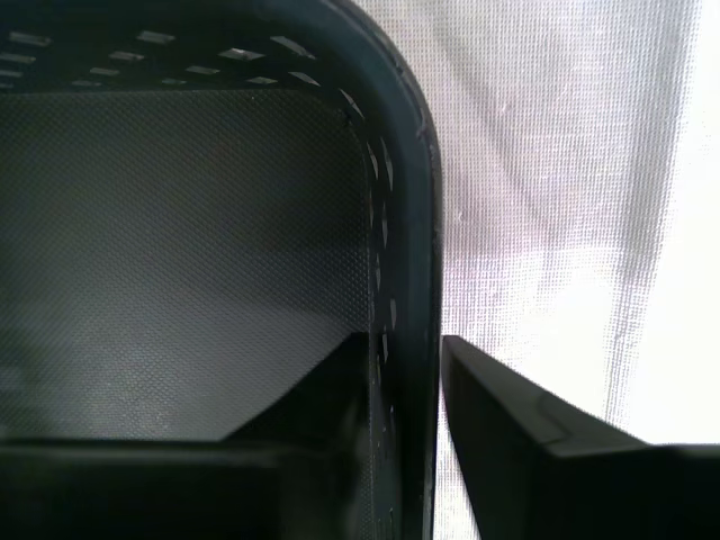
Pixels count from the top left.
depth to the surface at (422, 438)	3 inches.
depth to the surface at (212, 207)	4 inches.
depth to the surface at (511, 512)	3 inches.
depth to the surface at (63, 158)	4 inches.
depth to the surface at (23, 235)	4 inches.
